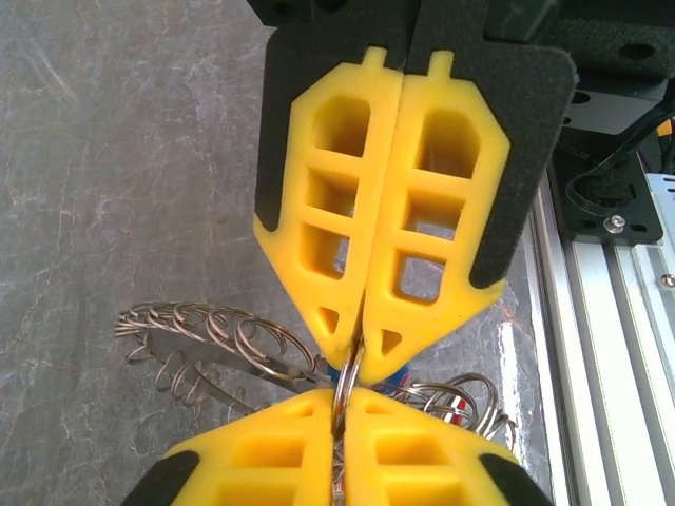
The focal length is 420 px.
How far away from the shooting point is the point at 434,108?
0.07 metres

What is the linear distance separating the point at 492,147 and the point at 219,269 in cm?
25.8

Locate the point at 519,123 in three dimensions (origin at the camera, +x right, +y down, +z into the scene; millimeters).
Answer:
(30, -21, 67)

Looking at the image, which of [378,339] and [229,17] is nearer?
[378,339]

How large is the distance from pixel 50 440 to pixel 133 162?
22.1cm

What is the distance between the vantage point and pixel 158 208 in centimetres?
33.1

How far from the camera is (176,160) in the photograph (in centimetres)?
35.7

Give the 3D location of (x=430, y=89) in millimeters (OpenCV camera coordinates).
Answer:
(17, -28, 70)

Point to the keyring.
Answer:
(347, 383)

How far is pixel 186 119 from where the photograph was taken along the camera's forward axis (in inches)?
15.10

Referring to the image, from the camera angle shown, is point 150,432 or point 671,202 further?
point 671,202

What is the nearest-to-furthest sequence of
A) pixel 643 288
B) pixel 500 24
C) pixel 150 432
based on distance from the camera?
pixel 500 24 → pixel 150 432 → pixel 643 288

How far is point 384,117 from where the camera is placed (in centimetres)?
7.3

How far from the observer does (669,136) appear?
1.159 ft

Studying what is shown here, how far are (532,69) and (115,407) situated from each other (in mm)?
279

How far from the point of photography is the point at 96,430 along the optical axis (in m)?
0.25

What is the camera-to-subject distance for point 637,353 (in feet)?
0.86

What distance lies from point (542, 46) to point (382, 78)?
0.083 ft
